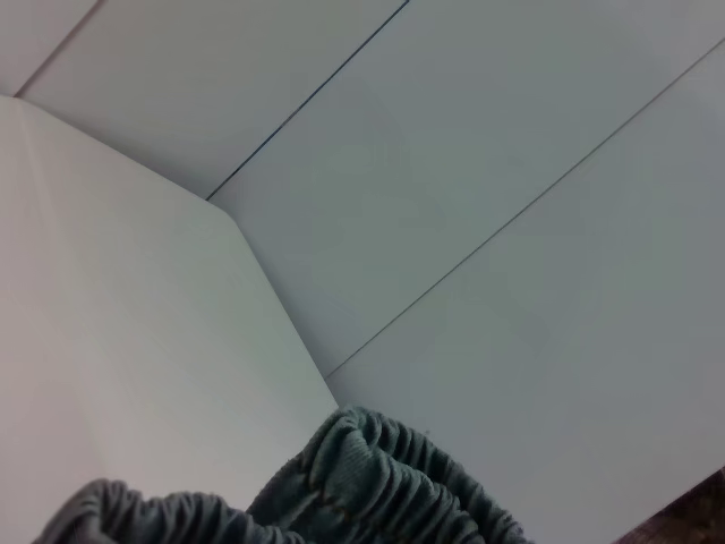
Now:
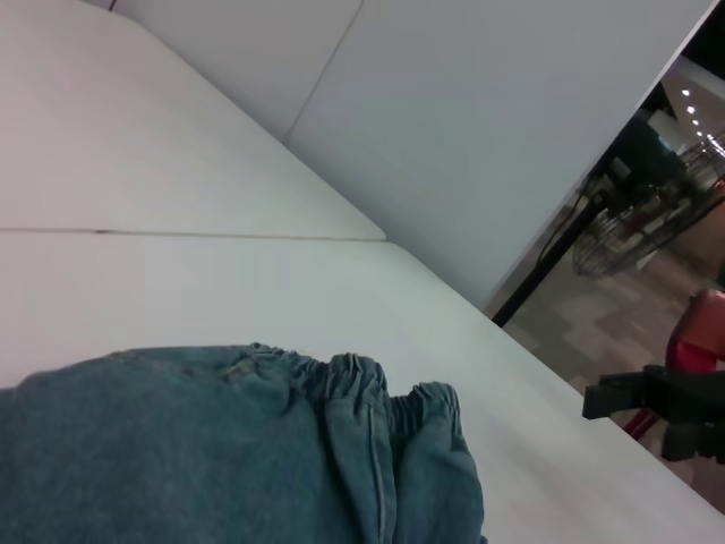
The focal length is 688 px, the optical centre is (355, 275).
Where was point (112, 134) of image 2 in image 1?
[145, 384]
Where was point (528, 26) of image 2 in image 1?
[593, 368]
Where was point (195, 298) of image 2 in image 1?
out of view
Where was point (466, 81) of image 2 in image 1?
[516, 394]
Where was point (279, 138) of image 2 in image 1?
[317, 373]
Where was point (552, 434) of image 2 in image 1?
out of view
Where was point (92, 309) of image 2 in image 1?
out of view
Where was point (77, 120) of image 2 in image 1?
[115, 366]
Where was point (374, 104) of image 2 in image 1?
[419, 379]
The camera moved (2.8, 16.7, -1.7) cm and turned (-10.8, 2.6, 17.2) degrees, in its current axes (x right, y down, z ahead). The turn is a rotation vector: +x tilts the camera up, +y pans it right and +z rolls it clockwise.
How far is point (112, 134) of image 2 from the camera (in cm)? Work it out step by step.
Same point in image 1: (145, 384)
Lens distortion: small
With the camera's turn undone = (145, 384) rotated by (10.8, -2.6, -17.2) degrees = (138, 317)
Parallax in y = 317 − 134 = 183 px
Pixels from centre = 317 − 275 = 42 px
Depth = (focal length × move down − pixels from centre × move ahead) ÷ parallax = (688 × 16.7 − 42 × (-1.7)) ÷ 183 = (11489.6 − (-71.4)) ÷ 183 = 11561 ÷ 183 = 63.2 cm
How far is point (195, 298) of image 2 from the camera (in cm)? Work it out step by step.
Same point in image 1: out of view, so can't triangulate
Estimated depth ≈ 47.1 cm
